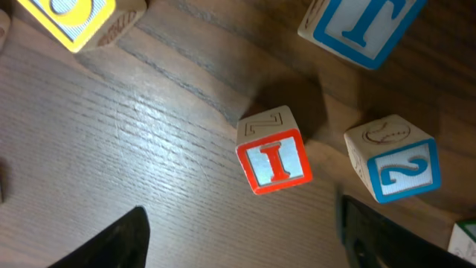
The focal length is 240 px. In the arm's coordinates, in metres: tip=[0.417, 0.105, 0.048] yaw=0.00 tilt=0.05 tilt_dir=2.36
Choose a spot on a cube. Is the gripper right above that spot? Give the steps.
Cube: at (270, 144)
Spot straight below the gripper: (239, 154)
Offset right in the image ≈ 0.015 m
Offset up in the image ≈ 0.022 m
Image right, in the arm's axes = (cos(yaw), sin(yaw)) = (cos(0.00), sin(0.00)) = (1.000, 0.000)
Image up, in the arm's axes = (-sin(yaw), cos(yaw)) = (0.000, 1.000)
Move = offset right · image right + offset up · image up = 0.015 · (1.000, 0.000) + 0.022 · (0.000, 1.000) = (0.015, 0.022) m
Goal = tip + move = (0.417, 0.105) + (0.015, 0.022) = (0.432, 0.127) m
Length of the move = √(0.015² + 0.022²) = 0.027 m
Lined up (within 0.02 m)? 0.027 ≥ 0.02, so no
